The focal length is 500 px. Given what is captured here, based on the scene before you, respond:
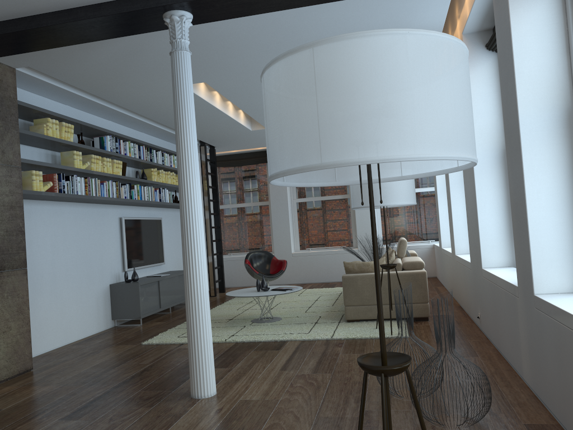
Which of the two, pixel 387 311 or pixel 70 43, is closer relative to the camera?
pixel 70 43

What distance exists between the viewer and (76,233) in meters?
6.38

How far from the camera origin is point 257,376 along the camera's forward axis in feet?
13.5

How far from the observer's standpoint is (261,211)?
1125 cm

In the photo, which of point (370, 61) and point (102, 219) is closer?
point (370, 61)

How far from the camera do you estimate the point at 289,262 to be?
35.3 feet

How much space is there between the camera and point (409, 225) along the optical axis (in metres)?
10.6

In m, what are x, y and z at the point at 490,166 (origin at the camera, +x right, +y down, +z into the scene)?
(1.99, -0.47, 4.84)

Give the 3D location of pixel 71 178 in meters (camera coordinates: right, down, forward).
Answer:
(-2.50, -0.43, 5.79)

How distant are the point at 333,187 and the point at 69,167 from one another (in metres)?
6.35

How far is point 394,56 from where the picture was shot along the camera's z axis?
1.37 meters

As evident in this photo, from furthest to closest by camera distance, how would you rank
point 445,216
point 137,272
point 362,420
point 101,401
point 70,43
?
point 445,216 > point 137,272 > point 70,43 > point 101,401 > point 362,420

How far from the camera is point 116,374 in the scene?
448 centimetres

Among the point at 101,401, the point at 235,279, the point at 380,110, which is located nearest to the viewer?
the point at 380,110

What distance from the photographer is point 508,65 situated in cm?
325

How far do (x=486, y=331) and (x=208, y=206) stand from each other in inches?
239

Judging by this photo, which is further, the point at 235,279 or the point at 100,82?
the point at 235,279

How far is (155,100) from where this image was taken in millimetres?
6470

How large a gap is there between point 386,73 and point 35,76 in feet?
16.4

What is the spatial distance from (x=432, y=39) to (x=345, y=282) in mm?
4807

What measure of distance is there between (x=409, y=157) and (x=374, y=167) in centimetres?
68

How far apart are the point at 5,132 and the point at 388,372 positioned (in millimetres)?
4566

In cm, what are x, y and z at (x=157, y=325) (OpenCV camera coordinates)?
(-180, 153, 692)
